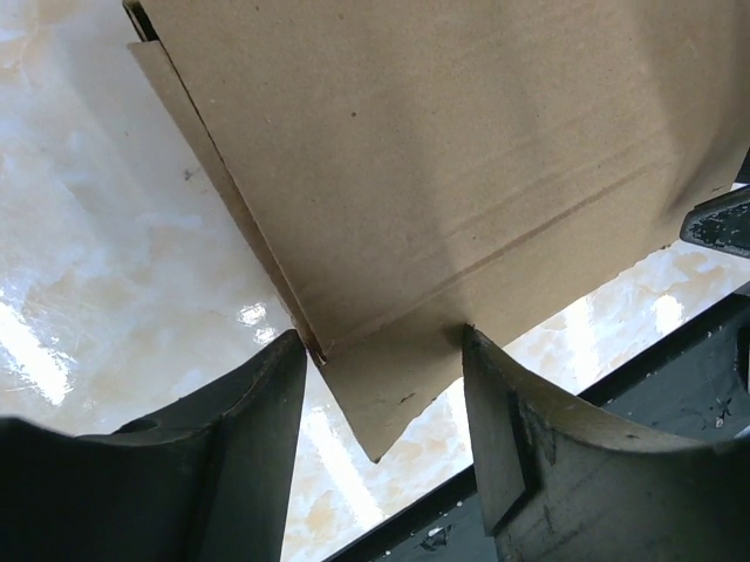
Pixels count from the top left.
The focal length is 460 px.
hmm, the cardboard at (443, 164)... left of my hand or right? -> right
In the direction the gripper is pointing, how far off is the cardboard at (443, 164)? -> 2.5 centimeters
